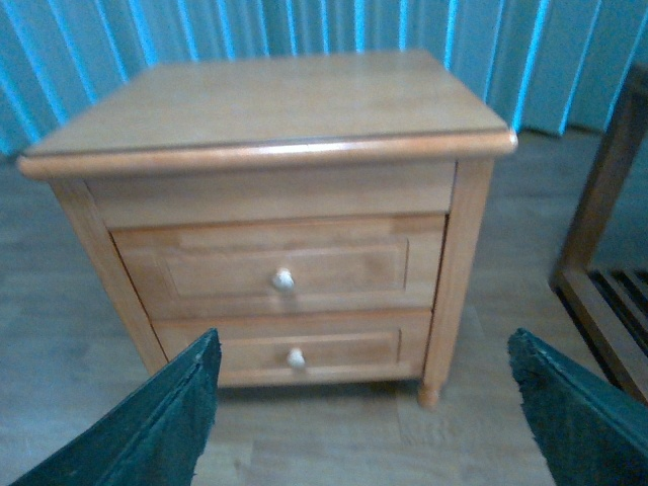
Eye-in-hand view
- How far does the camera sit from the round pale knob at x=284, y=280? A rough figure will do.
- 47 cm
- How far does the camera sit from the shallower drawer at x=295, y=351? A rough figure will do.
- 56 cm
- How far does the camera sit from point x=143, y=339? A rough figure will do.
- 55 cm
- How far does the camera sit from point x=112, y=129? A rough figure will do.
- 43 cm
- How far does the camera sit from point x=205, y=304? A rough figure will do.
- 51 cm
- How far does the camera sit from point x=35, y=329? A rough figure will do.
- 89 cm
